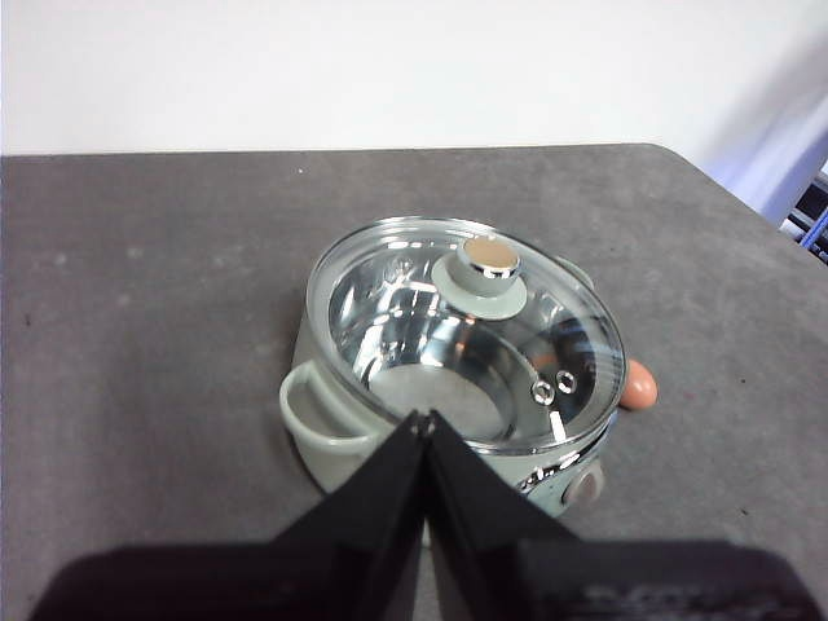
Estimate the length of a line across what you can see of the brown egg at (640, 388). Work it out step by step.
Actual span: about 4.2 cm
Endpoints: (636, 409), (645, 367)
Span in the image = sqrt((645 - 636)^2 + (409 - 367)^2) = 43 px
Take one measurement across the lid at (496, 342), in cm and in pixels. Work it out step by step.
Actual span: about 23.5 cm
Endpoints: (309, 278), (621, 385)
Span in the image = sqrt((621 - 309)^2 + (385 - 278)^2) = 330 px
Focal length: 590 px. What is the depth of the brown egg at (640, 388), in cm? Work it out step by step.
Distance from the camera = focal length * actual span / span in the image = 590 * 4.2 / 43 = 57.6 cm
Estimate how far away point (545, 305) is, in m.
0.500
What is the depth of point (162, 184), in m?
0.697
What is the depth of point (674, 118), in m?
1.168
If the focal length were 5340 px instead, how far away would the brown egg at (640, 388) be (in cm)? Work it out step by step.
Distance from the camera = focal length * actual span / span in the image = 5340 * 4.2 / 43 = 521.6 cm
